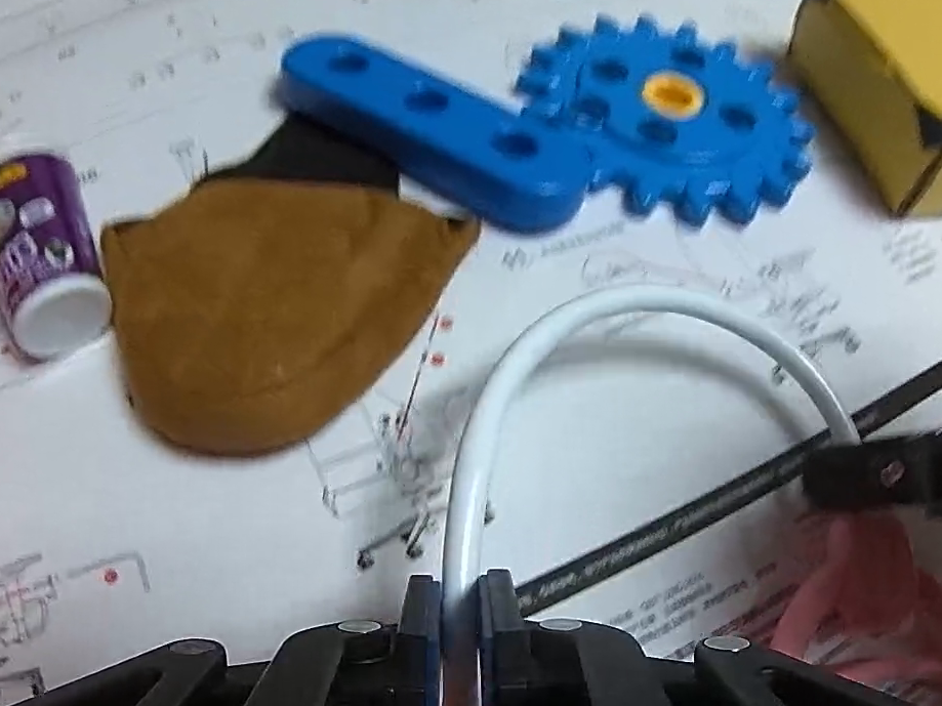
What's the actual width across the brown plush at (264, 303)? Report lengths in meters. 0.102 m
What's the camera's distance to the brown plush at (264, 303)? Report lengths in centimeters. Approximately 21.0 cm.
